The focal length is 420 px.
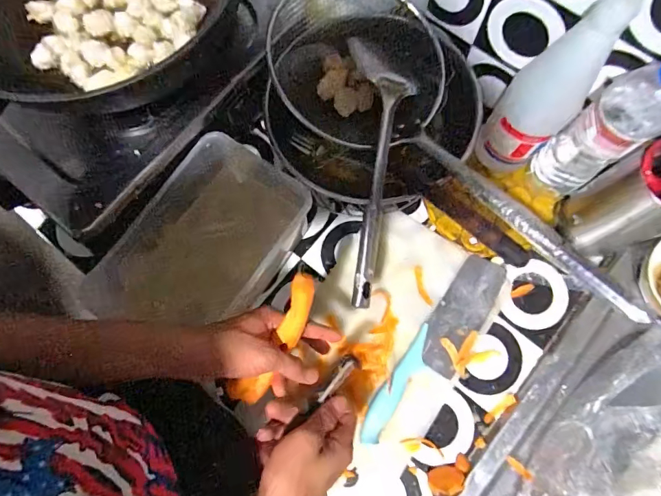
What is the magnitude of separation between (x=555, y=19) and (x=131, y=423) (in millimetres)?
518

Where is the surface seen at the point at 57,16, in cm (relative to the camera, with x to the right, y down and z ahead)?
(-28.3, -23.9, 43.3)

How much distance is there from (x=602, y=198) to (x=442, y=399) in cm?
28.2

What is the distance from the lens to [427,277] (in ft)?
1.704

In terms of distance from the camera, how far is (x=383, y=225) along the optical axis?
0.539m

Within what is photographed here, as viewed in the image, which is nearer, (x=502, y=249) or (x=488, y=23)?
(x=502, y=249)

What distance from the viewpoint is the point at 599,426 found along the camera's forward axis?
0.440 m

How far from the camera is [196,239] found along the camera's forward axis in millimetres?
544

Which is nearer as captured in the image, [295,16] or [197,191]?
[295,16]

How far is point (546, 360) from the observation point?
47.9 centimetres

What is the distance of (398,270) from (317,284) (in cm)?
10.2

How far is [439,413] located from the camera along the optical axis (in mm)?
482

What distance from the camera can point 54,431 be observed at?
274 mm

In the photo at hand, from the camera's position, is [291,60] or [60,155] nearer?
[60,155]

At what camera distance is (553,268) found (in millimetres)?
515

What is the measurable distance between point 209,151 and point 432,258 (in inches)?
11.65

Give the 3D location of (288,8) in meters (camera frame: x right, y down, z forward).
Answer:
(-0.047, -0.267, 0.466)

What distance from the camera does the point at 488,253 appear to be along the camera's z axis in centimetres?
52.2

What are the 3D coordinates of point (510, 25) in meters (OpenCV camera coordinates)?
(0.188, -0.233, 0.439)

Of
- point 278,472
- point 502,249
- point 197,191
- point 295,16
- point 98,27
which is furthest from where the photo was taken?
point 197,191

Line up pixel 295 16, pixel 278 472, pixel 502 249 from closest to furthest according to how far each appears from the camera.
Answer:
pixel 278 472, pixel 502 249, pixel 295 16

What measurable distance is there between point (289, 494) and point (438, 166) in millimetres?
343

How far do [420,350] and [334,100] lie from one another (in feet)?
1.036
